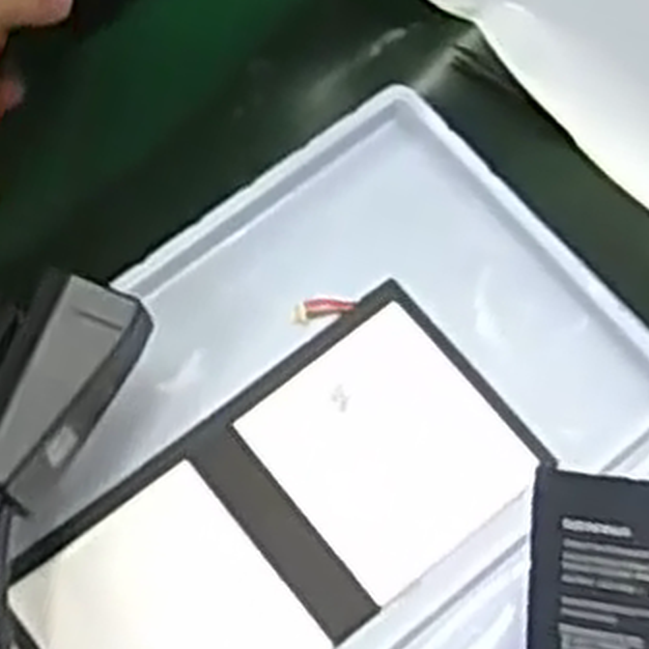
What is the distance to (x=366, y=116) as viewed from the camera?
0.49 metres

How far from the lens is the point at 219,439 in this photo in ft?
1.48

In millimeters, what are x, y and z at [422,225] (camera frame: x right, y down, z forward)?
(36, -37, 478)

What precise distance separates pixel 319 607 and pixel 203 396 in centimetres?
8.7

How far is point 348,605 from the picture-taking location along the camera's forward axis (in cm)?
42.6

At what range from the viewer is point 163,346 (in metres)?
0.47

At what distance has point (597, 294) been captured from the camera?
45.7 cm

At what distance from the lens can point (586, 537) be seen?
0.35 metres

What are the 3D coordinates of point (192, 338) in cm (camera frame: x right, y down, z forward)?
(-4.6, 0.5, 46.8)

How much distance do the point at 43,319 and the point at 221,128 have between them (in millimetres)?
136

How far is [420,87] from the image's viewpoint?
49.4 cm

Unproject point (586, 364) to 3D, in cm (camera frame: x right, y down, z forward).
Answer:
(9.2, 1.4, 45.0)

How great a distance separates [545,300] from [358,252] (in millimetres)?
71

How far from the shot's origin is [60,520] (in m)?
0.45

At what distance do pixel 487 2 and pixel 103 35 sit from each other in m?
0.18

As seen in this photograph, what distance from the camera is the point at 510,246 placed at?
1.543 ft

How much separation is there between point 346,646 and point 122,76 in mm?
248
